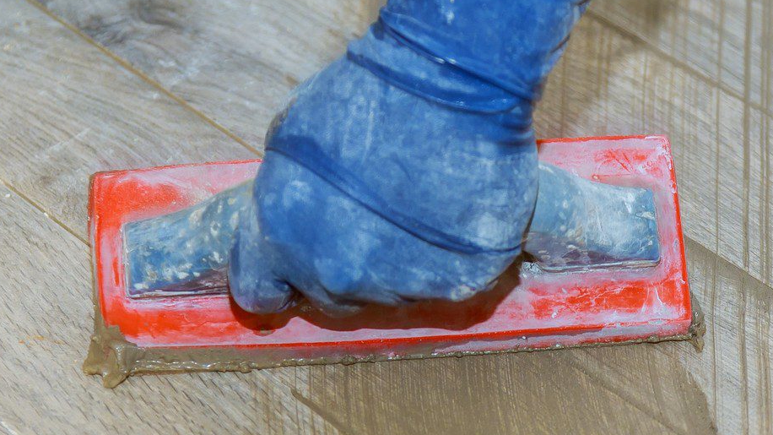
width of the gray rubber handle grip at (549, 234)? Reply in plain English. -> Around 4 cm, I'd say.
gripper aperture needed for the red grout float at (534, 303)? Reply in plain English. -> Best guess: 10 cm.
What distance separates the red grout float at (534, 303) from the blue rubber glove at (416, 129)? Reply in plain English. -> Looks like 12 cm.
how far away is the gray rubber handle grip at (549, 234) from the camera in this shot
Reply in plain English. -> About 89 cm from the camera.
